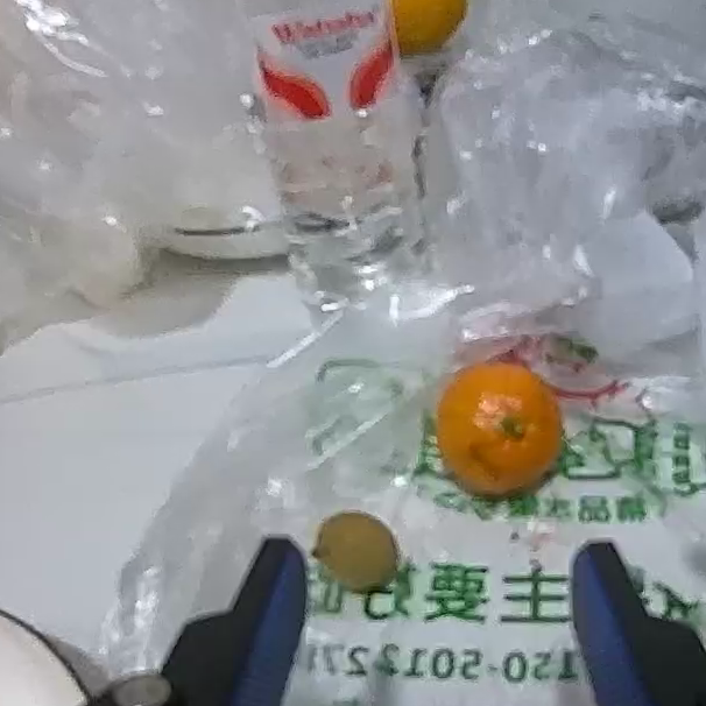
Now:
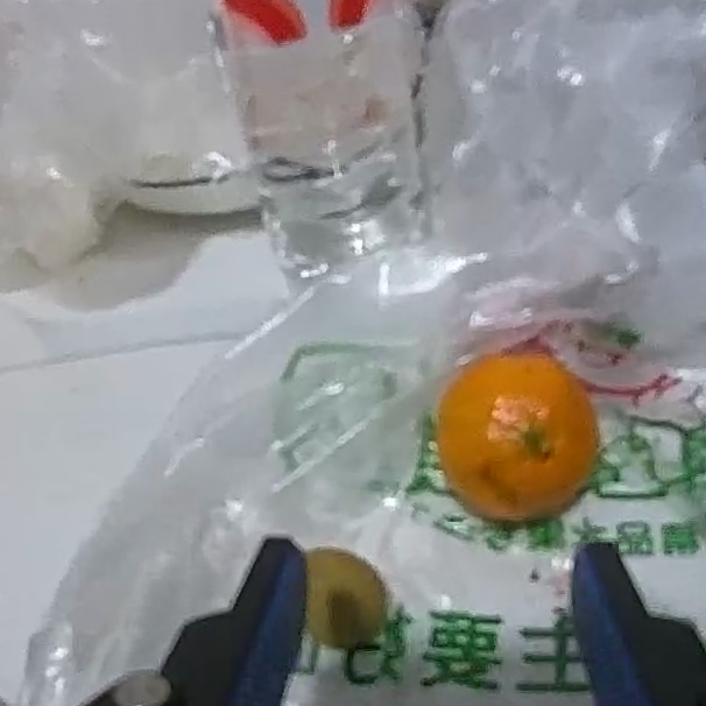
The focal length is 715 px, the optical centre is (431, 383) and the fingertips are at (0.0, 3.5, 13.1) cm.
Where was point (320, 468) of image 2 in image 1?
[345, 453]
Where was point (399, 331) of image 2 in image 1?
[405, 348]
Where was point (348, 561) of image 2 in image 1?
[368, 522]
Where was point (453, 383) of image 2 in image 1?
[448, 387]
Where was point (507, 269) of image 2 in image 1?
[489, 297]
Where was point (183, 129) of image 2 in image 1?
[218, 185]
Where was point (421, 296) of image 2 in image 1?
[423, 320]
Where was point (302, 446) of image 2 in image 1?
[329, 437]
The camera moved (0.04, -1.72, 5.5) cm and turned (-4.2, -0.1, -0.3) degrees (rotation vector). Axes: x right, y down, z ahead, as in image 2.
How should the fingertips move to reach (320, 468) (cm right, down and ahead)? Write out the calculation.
In image 1: (345, 453)
Lens distortion: small
Without the rotation = (345, 453) rotated by (4.2, 0.1, 0.3) degrees = (346, 400)
Disparity in y = 400 - 468 = -68 px
Pixels from centre = 400 - 383 = 17 px
Depth = (focal length · move down - pixels from centre · move ahead) / disparity = (715 · (-1.72) - 17 · 5.5) / (-68) = (-1229.8 - 93.5) / (-68) = -1323.3 / (-68) = 19.5 cm
Right of the camera = (x - centre x) · depth / focal length = (320 - 431) · 19.5 / 715 = -3.0 cm
Down from the camera = (y - centre y) · depth / focal length = (468 - 383) · 19.5 / 715 = 2.3 cm
Offset = (right, down, depth) - fingertips = (-3.0, 2.3, 19.5) - (0.0, 3.5, 13.1) = (-3.0, -1.2, 6.4) cm
Is that point where the fingertips would close? no
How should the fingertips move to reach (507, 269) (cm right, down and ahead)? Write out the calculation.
In image 1: (489, 297)
Lens distortion: small
Without the rotation = (489, 297) rotated by (4.2, 0.1, 0.3) degrees = (492, 244)
Disparity in y = 244 - 269 = -25 px
Pixels from centre = 244 - 383 = -139 px
Depth = (focal length · move down - pixels from centre · move ahead) / disparity = (715 · (-1.72) - (-139) · 5.5) / (-25) = (-1229.8 - (-764.5)) / (-25) = -465.3 / (-25) = 18.6 cm
Right of the camera = (x - centre x) · depth / focal length = (507 - 431) · 18.6 / 715 = 2.0 cm
Down from the camera = (y - centre y) · depth / focal length = (269 - 383) · 18.6 / 715 = -3.0 cm
Offset = (right, down, depth) - fingertips = (2.0, -3.0, 18.6) - (0.0, 3.5, 13.1) = (2.0, -6.5, 5.5) cm
Is that point where the fingertips would close? no
